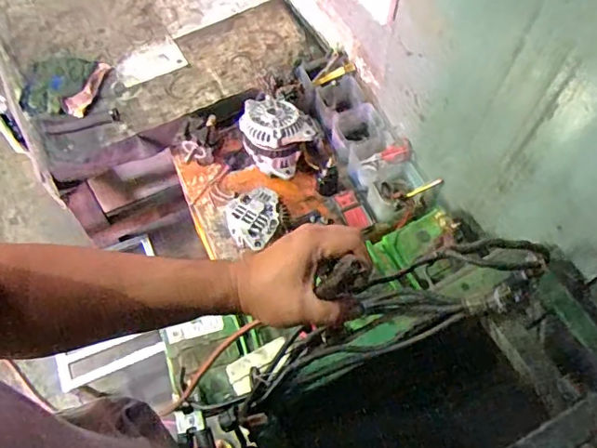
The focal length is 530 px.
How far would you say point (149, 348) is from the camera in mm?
1343

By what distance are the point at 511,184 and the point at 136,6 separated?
3.405ft

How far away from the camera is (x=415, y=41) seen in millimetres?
1023

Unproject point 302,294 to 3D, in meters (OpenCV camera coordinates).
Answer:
(0.004, 0.064, 0.480)

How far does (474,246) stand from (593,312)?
0.990 feet

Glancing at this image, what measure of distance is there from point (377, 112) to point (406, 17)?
27.8 centimetres

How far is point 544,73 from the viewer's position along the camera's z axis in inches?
29.69

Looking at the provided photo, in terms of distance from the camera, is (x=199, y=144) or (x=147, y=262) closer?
(x=147, y=262)

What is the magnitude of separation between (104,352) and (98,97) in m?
0.632

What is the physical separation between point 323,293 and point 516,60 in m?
0.530

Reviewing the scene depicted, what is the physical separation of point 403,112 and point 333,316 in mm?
794

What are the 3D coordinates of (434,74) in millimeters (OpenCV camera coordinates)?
(262, -287, 1018)

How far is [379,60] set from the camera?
3.874 ft

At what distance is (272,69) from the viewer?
1324 mm

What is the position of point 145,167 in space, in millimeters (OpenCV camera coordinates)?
(-458, -169, 1586)

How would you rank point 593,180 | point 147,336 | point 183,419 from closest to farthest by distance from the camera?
point 593,180
point 183,419
point 147,336

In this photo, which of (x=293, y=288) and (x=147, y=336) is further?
(x=147, y=336)

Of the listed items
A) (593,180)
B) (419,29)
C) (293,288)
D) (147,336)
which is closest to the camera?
(293,288)

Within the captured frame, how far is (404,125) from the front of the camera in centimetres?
119.3

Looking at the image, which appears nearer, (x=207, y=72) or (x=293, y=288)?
(x=293, y=288)

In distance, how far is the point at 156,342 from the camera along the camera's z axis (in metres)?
1.350

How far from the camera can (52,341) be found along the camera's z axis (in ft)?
1.580

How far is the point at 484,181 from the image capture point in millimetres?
1014
